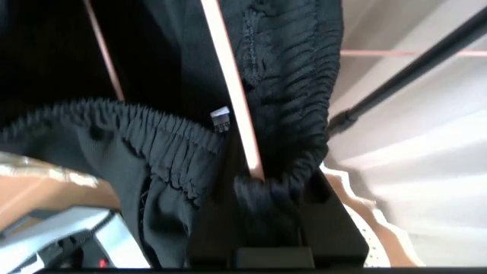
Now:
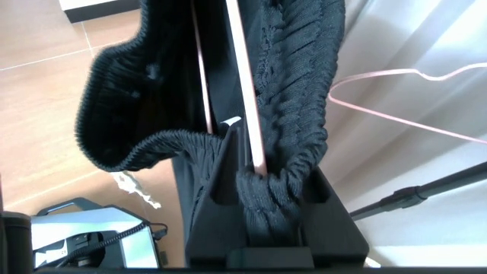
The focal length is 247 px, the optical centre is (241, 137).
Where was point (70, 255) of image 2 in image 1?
[48, 265]
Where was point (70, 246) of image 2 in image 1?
[45, 258]
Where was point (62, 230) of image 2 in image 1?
[29, 247]
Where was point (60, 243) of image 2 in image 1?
[33, 258]
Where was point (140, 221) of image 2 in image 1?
[108, 211]
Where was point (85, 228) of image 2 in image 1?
[52, 236]
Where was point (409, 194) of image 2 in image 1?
[341, 120]
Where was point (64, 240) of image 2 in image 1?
[36, 255]
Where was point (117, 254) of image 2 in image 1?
[95, 248]
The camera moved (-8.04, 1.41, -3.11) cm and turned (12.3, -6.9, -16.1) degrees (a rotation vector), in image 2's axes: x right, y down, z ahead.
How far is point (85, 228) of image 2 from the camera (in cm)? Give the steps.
Same point in image 1: (52, 236)
Lens distortion: small
Without the rotation = (52, 236) rotated by (-12.3, 6.9, 16.1) degrees = (55, 236)
Parallax in x = 55 − 85 = -30 px
Pixels from centre = 55 − 241 = -186 px
Depth = (focal length × move right − pixels from centre × move ahead) ÷ parallax = (247 × (-8.04) − (-186) × (-3.11)) ÷ (-30) = (-1985.88 − 578.46) ÷ (-30) = -2564.34 ÷ (-30) = 85.5 cm
